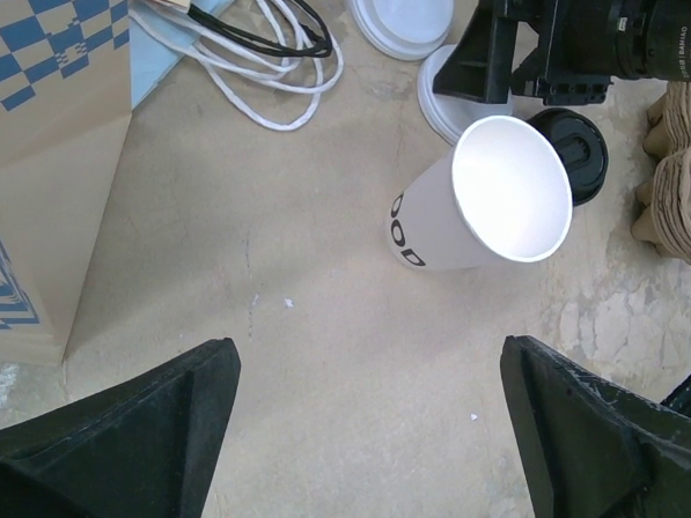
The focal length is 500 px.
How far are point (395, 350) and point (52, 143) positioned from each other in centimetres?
23.6

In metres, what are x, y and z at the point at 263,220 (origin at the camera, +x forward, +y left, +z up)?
(0.334, 0.053, 0.025)

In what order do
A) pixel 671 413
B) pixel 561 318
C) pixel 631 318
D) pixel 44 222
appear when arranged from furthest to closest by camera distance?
1. pixel 631 318
2. pixel 561 318
3. pixel 44 222
4. pixel 671 413

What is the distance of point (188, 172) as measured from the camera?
1.053ft

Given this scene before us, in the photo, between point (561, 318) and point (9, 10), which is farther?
point (561, 318)

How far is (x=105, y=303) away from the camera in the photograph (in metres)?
0.290

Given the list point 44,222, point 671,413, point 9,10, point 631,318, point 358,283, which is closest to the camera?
point 671,413

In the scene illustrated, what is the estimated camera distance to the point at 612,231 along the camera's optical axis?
0.468m

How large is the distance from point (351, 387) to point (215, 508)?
0.106 m

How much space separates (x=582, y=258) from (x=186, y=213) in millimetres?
345

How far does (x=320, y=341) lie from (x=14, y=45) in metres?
0.222

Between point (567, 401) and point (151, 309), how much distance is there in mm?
255

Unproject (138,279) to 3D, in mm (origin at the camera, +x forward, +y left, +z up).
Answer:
(298, 118, -12)

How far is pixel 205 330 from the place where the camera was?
0.307m

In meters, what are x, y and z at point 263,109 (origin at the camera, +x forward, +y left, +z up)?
(0.348, 0.055, 0.102)

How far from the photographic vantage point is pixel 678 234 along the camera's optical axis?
41.9 centimetres

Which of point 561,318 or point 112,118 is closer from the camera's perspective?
point 112,118

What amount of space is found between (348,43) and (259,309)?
216 mm

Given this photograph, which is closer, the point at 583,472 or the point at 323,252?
the point at 583,472

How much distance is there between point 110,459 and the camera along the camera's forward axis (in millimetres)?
86

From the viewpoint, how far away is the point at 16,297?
0.145 m

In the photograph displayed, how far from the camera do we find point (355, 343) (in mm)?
342

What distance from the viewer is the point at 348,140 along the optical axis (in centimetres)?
37.0
